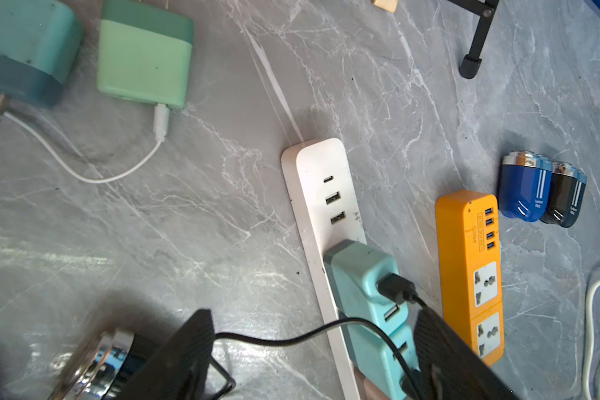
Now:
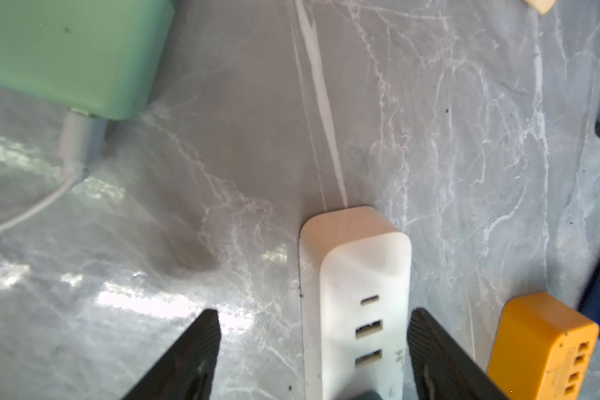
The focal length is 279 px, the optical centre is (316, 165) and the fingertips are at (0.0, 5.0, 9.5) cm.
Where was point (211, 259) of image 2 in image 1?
[232, 188]
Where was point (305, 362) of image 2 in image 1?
[302, 247]
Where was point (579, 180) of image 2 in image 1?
[460, 108]
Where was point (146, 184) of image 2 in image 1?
[190, 148]
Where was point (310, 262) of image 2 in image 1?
[288, 166]
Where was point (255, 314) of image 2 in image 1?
[265, 221]
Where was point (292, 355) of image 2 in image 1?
[294, 248]
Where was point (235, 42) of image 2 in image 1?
[222, 64]
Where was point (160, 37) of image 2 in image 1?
[190, 65]
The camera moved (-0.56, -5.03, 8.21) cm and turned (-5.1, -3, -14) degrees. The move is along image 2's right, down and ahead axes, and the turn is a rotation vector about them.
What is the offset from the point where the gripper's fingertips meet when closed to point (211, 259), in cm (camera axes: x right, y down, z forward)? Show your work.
In image 1: (232, 188)
Lens distortion: small
With the camera's turn undone = (232, 188) rotated by (5.1, 3, 14) degrees = (248, 144)
Shift in y = 144 - 259 = -115 px
Pixels from centre = 144 - 165 = -21 px
Depth = (focal length · move down - pixels from centre · move ahead) / shift = (279 · (-5.03) - (-21) · 8.21) / (-115) = (-1403.37 - (-172.41)) / (-115) = -1230.96 / (-115) = 10.7 cm
Right of the camera ≈ -4.0 cm
Down from the camera ≈ 3.4 cm
From the fingertips = (right, down, depth) - fingertips = (-4.0, 3.4, 10.7) - (0.0, 5.0, 9.5) = (-4.0, -1.6, 1.2) cm
Between the fingers? no
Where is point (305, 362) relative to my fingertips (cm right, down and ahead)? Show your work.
In image 1: (302, 247)
Lens distortion: small
With the camera's turn undone = (302, 247) rotated by (5.1, 3, 14) degrees = (301, 217)
Shift in y = 217 - 362 = -145 px
Pixels from centre = 217 - 165 = 52 px
Depth = (focal length · move down - pixels from centre · move ahead) / shift = (279 · (-5.03) - 52 · 8.21) / (-145) = (-1403.37 - 426.92) / (-145) = -1830.29 / (-145) = 12.6 cm
Right of the camera ≈ -0.5 cm
Down from the camera ≈ 8.3 cm
From the fingertips = (right, down, depth) - fingertips = (-0.5, 8.3, 12.6) - (0.0, 5.0, 9.5) = (-0.5, 3.3, 3.1) cm
Between the fingers? no
